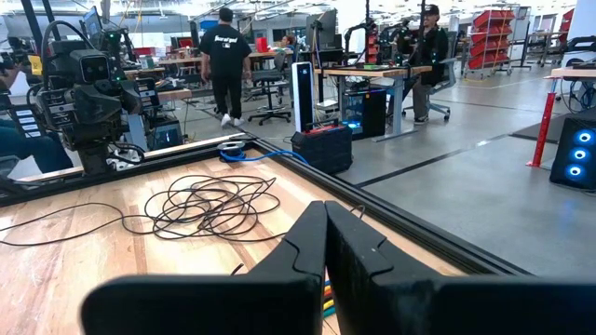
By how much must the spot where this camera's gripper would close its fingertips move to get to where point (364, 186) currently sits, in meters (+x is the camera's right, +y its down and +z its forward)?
(0.507, 0.139, 2.194)

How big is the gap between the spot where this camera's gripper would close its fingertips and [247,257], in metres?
0.30

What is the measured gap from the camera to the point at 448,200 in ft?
6.62

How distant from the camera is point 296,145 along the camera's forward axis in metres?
2.35

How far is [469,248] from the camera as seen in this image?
0.35m

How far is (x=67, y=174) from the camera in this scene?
2.208ft

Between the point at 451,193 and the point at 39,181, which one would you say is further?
the point at 451,193

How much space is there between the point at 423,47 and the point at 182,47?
3327 mm

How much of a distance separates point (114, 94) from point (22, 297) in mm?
334

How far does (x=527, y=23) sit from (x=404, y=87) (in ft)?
9.44

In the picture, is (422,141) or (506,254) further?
(422,141)

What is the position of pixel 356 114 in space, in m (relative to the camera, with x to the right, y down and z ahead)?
(0.675, -0.583, 3.429)

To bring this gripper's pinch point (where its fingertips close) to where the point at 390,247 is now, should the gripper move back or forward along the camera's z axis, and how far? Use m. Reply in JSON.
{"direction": "back", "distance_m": 0.040}

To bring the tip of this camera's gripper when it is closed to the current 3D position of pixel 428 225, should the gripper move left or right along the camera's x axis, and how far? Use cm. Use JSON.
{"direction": "right", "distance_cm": 16.7}

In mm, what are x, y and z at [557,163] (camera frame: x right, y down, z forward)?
(1834, -18, 2092)

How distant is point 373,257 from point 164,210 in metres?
0.52

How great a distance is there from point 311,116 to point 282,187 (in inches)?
81.64

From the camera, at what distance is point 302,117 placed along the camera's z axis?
8.377 ft

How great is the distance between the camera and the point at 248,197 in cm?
54.5

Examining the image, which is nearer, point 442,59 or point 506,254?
point 506,254

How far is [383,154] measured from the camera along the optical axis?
9.630 ft

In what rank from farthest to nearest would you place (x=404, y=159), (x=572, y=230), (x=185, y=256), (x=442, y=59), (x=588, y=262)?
(x=442, y=59), (x=404, y=159), (x=572, y=230), (x=588, y=262), (x=185, y=256)

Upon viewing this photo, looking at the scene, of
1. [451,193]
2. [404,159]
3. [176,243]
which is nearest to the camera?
[176,243]

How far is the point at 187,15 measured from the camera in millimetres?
4428

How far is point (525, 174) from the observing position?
2.28m

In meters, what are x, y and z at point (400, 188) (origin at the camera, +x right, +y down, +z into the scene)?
(0.771, 0.167, 2.225)

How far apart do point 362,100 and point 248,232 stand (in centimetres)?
307.1
